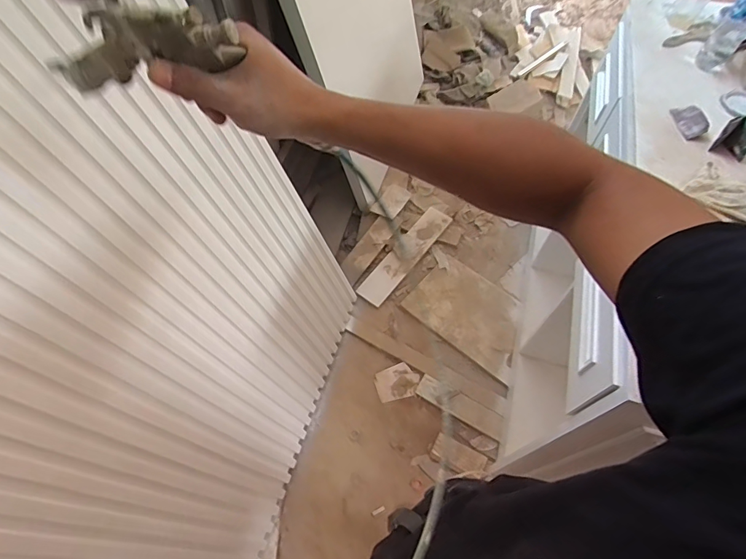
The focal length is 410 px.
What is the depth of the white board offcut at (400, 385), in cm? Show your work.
Opposite edges: (376, 389), (420, 376)
Real size ≈ 16.5 cm
Size in the image = √((420 - 376)² + (389 - 376)²) = 46 px
Depth = focal length · real size / size in the image = 410 · 16.5 / 46 = 147.1 cm
